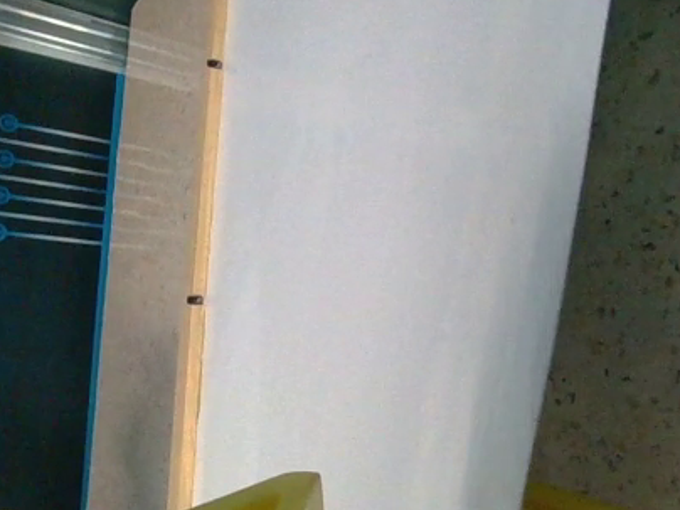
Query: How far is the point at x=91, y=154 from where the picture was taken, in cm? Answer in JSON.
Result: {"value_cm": 71.7}
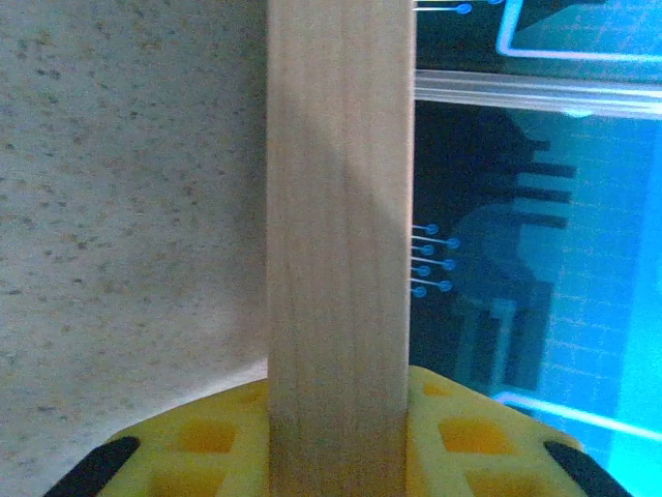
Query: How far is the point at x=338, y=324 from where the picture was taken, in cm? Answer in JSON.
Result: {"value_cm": 7.3}
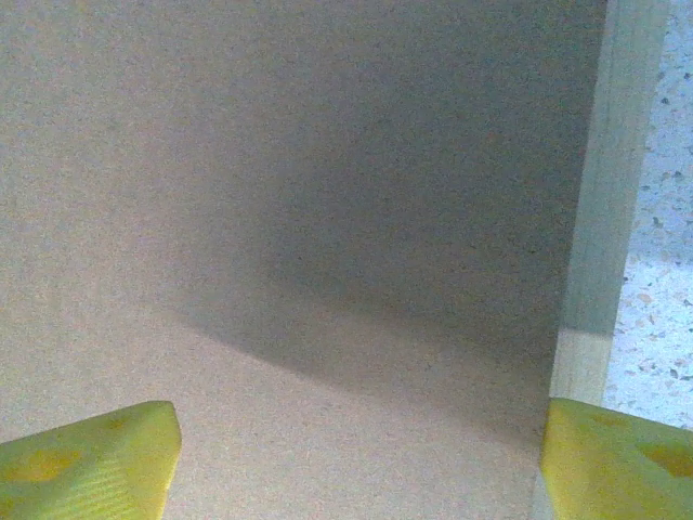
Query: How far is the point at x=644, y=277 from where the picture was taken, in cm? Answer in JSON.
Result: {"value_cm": 12.9}
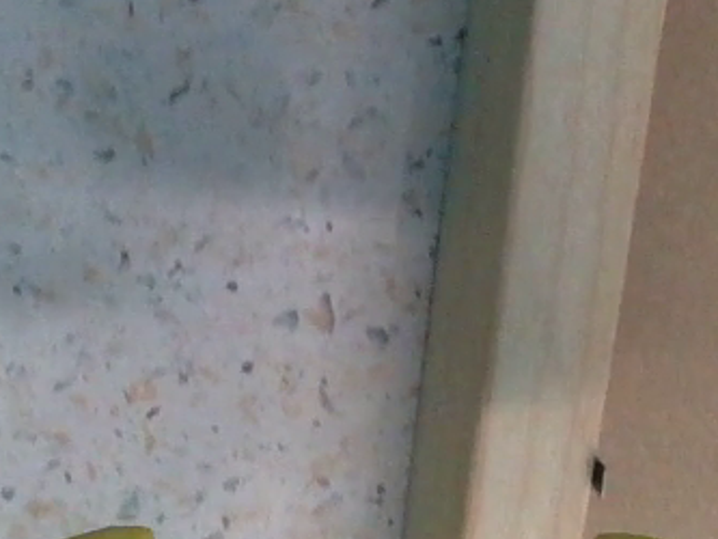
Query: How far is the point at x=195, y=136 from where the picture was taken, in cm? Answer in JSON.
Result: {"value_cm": 12.2}
